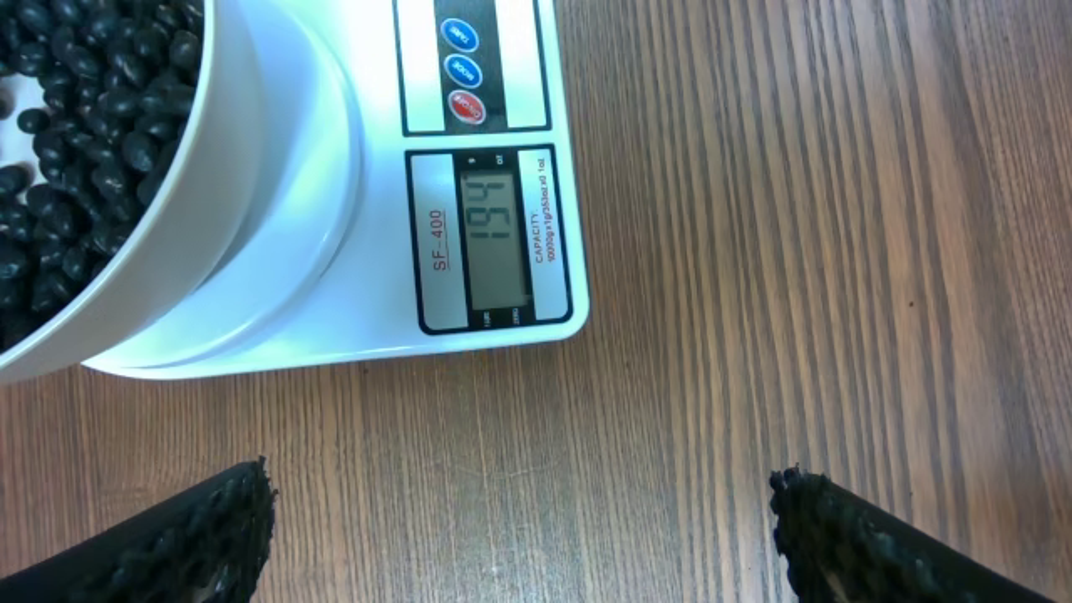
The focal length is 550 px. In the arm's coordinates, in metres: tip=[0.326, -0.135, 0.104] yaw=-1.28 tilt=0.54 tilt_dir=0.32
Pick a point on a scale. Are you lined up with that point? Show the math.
Scale: pixel (404, 253)
Spot straight below the gripper: (540, 413)
Gap right in the picture ≈ -0.049 m
Gap up in the picture ≈ 0.059 m
Picture right, in the arm's axes = (cos(yaw), sin(yaw)) = (cos(-1.28), sin(-1.28)) = (0.287, -0.958)
Picture up, in the arm's axes = (-sin(yaw), cos(yaw)) = (0.958, 0.287)
Move = gap right * picture right + gap up * picture up = -0.049 * (0.287, -0.958) + 0.059 * (0.958, 0.287) = (0.042, 0.064) m
Target = tip + move = (0.326, -0.135) + (0.042, 0.064) = (0.368, -0.071) m
Distance to move = sqrt(0.042^2 + 0.064^2) = 0.077 m
Lined up (within 0.02 m)? 0.077 >= 0.02, so no
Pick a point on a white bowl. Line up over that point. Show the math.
White bowl: pixel (164, 260)
Spot straight below the gripper: (540, 413)
Gap right in the picture ≈ -0.087 m
Gap up in the picture ≈ 0.045 m
Picture right, in the arm's axes = (cos(yaw), sin(yaw)) = (cos(-1.28), sin(-1.28)) = (0.287, -0.958)
Picture up, in the arm's axes = (-sin(yaw), cos(yaw)) = (0.958, 0.287)
Move = gap right * picture right + gap up * picture up = -0.087 * (0.287, -0.958) + 0.045 * (0.958, 0.287) = (0.018, 0.096) m
Target = tip + move = (0.326, -0.135) + (0.018, 0.096) = (0.344, -0.039) m
Distance to move = sqrt(0.018^2 + 0.096^2) = 0.098 m
Lined up already (within 0.02 m)? 0.098 >= 0.02, so no
